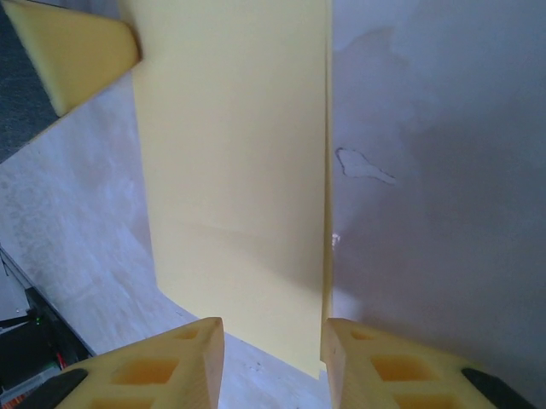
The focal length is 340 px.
Operator: I'm aiming for the yellow sheet at (230, 77): left or right from here?
Robot: left
Operator: How far ahead of the fingertips is the yellow sheet at (230, 77), measured along the gripper's pointing direction in centimeters? Roughly is fine. Just the number.
Robot: 4
